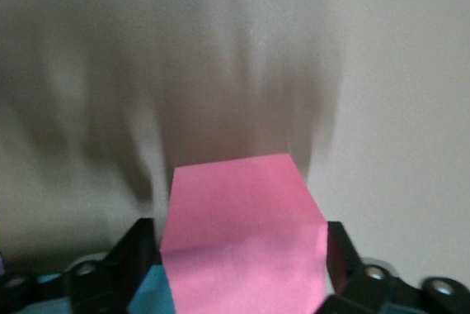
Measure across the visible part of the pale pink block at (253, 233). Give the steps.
Real size ~ 5.8 cm
Edge pixels: (164, 233), (326, 233)
Apparent size = 326 - 164 = 162 px
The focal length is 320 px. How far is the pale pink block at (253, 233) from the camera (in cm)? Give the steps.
Distance from the camera = focal length * real size / apparent size = 320 * 5.8 / 162 = 11.5 cm
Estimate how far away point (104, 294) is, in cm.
8.7
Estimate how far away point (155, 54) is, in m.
0.140
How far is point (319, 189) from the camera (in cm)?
17.9
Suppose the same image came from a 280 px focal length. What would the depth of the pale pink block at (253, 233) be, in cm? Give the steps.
Distance from the camera = focal length * real size / apparent size = 280 * 5.8 / 162 = 10.0 cm
